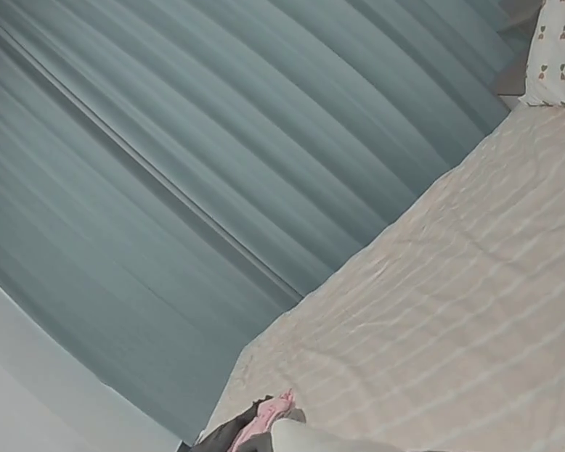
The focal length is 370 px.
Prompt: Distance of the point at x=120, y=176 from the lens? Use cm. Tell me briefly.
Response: From the lens, the point at x=120, y=176 is about 187 cm away.

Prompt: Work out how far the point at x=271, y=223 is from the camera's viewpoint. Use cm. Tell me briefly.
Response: From the viewpoint of this photo, the point at x=271, y=223 is 182 cm away.

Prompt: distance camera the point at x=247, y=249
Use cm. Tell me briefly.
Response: The point at x=247, y=249 lies at roughly 188 cm from the camera.

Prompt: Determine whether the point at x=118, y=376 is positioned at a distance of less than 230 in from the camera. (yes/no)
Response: yes

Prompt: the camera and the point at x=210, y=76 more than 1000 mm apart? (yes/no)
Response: yes

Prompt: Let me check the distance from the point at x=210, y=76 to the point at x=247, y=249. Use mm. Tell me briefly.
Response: The distance from the point at x=210, y=76 to the point at x=247, y=249 is 849 mm.

